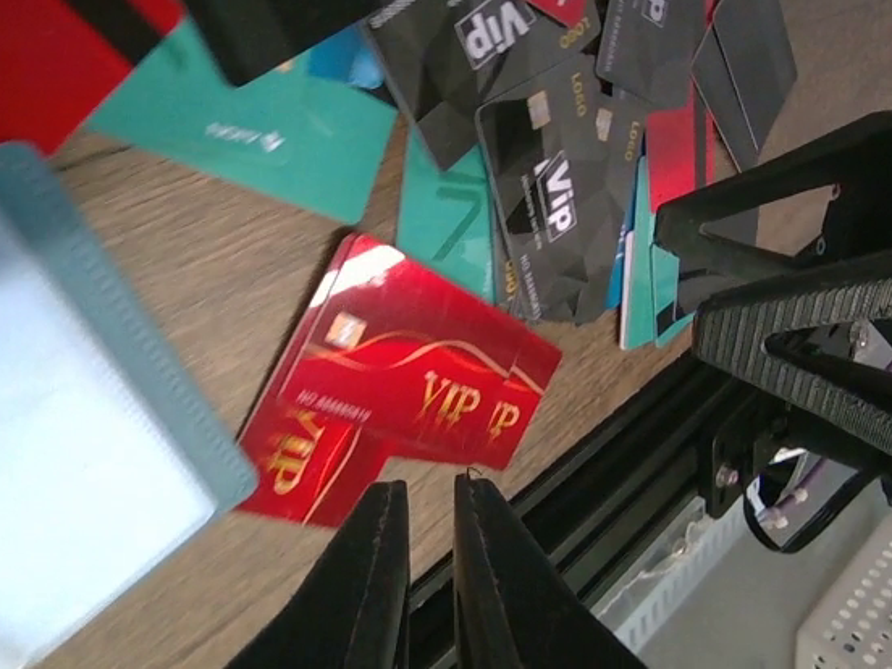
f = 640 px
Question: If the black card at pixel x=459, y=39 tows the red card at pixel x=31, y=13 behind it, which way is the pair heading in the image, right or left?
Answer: Right

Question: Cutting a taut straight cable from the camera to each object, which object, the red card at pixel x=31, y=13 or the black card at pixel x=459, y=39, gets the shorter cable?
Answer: The red card

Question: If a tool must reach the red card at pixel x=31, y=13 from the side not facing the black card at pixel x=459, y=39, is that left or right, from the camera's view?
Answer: Left

